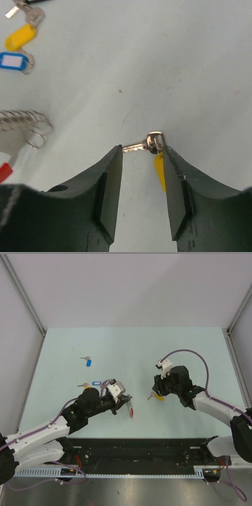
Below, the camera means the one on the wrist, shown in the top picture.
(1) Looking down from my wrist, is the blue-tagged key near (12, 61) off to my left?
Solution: yes
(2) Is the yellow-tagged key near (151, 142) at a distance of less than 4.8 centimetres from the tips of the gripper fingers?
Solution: no
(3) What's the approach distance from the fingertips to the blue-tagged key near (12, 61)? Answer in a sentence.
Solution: In the gripper's forward direction, the gap from the tips to the blue-tagged key near (12, 61) measures 15.6 centimetres.
